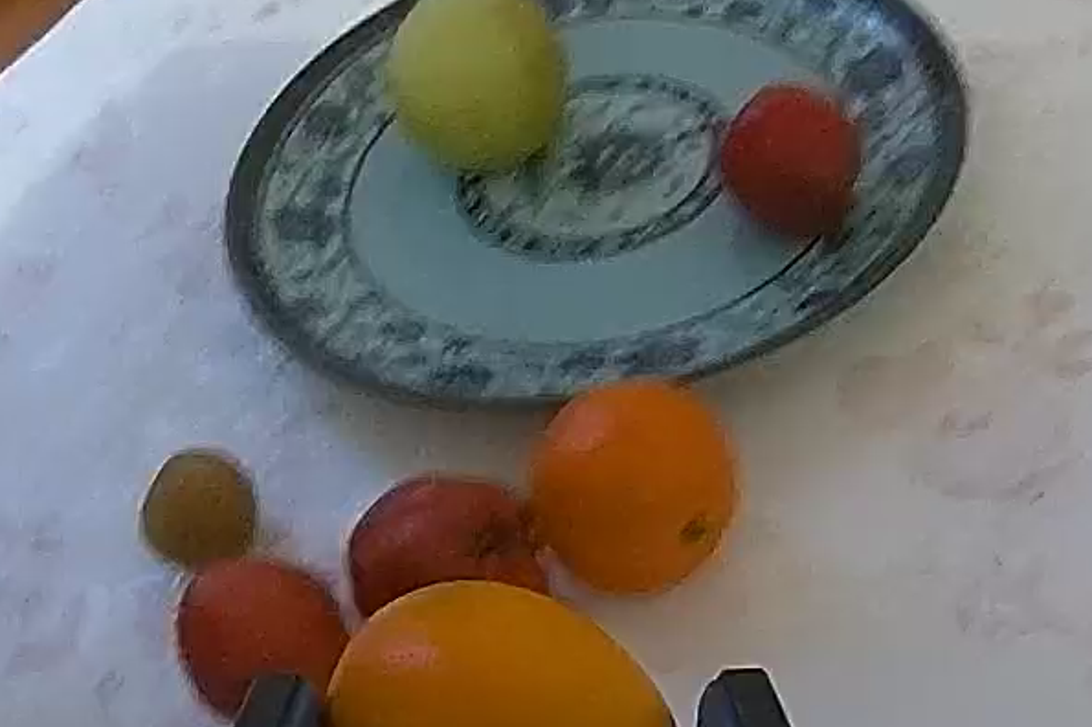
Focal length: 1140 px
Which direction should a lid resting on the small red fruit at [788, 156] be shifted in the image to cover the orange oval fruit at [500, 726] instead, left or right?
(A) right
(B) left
B
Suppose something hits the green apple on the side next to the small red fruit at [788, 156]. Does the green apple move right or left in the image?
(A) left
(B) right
A
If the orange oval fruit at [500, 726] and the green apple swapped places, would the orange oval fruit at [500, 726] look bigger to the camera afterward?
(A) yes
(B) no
B
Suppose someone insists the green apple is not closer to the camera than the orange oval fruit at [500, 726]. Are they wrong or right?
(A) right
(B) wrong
A
